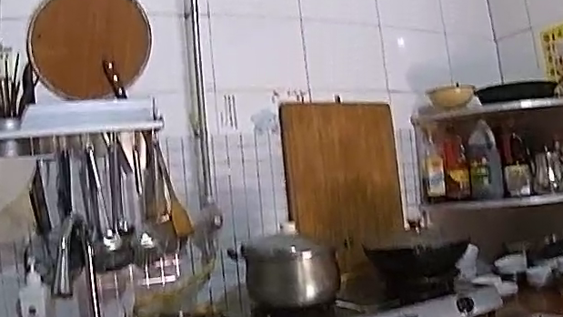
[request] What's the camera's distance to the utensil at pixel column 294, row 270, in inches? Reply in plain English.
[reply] The distance from the camera to the utensil at pixel column 294, row 270 is 53.1 in.
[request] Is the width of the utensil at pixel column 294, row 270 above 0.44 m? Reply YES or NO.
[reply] NO
